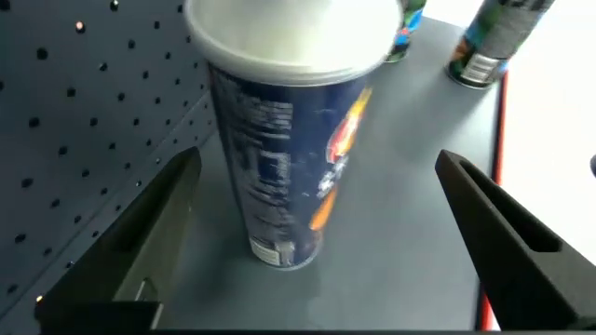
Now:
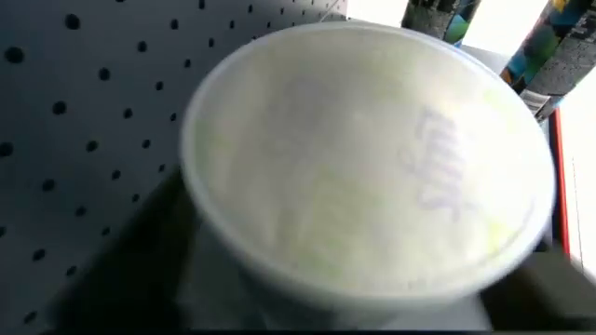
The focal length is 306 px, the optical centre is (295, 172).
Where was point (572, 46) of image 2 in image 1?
[512, 13]
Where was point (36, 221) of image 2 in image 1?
[61, 126]
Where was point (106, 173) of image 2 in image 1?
[113, 97]
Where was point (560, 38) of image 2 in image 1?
[503, 6]
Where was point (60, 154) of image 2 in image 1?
[79, 72]
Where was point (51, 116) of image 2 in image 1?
[73, 38]
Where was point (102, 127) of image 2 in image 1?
[111, 55]
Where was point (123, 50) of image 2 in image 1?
out of view
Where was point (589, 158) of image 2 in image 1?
[527, 115]
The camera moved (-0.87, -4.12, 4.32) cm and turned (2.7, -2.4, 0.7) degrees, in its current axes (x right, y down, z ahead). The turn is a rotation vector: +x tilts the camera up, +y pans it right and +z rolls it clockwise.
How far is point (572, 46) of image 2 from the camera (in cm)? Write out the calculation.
In image 1: (512, 13)
Lens distortion: small
Corrected for the turn = (512, 13) rotated by (-2.7, 2.4, -0.7) degrees = (524, 24)
Shift in x = 524 − 572 = -48 px
Pixels from centre = 524 − 295 = 229 px
Depth = (focal length × move right − pixels from centre × move ahead) / shift = (306 × (-0.87) − 229 × 4.32) / (-48) = (-266.22 − 989.28) / (-48) = -1255.5 / (-48) = 26.2 cm
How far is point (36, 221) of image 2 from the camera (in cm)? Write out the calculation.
In image 1: (61, 126)
Lens distortion: small
Corrected for the turn = (61, 126) rotated by (-2.7, 2.4, -0.7) degrees = (81, 144)
Shift in y = 144 − 221 = -77 px
Pixels from centre = 144 − 172 = -28 px
Depth = (focal length × move down − pixels from centre × move ahead) / shift = (306 × (-4.12) − (-28) × 4.32) / (-77) = (-1260.72 − (-120.96)) / (-77) = -1139.76 / (-77) = 14.8 cm
